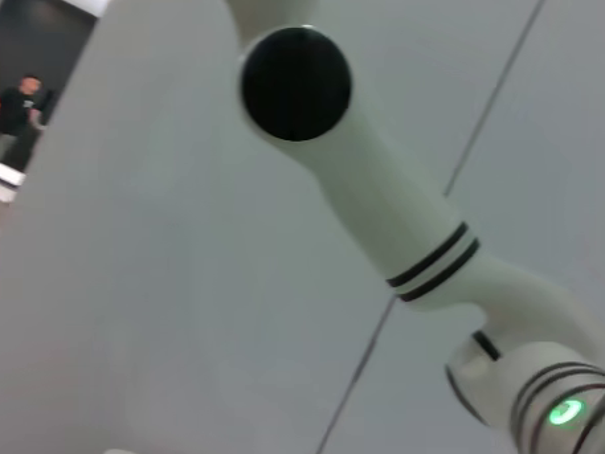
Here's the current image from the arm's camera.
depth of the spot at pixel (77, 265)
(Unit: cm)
The spot at pixel (77, 265) is at a depth of 72.1 centimetres.

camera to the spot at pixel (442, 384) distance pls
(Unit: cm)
The spot at pixel (442, 384) lies at roughly 74.1 centimetres from the camera.

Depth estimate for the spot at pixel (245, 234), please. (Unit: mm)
From the lens, the spot at pixel (245, 234) is about 727 millimetres away.

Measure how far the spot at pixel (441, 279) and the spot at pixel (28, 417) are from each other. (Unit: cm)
The distance separating the spot at pixel (441, 279) and the spot at pixel (28, 417) is roughly 44.9 centimetres.

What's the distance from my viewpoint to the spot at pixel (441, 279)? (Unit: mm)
The spot at pixel (441, 279) has a depth from the camera of 438 millimetres.

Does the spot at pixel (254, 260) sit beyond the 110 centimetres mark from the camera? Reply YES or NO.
NO

